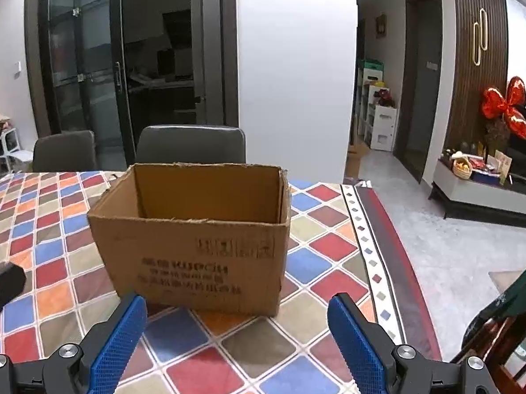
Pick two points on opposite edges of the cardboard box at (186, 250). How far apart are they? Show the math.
Real span ~ 20.2 cm
Edge pixels: (182, 306), (193, 164)
Span in the image = sqrt((193 - 182)**2 + (306 - 164)**2) = 142 px
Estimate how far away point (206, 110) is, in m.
1.60
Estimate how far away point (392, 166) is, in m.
2.73
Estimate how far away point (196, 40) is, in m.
1.38
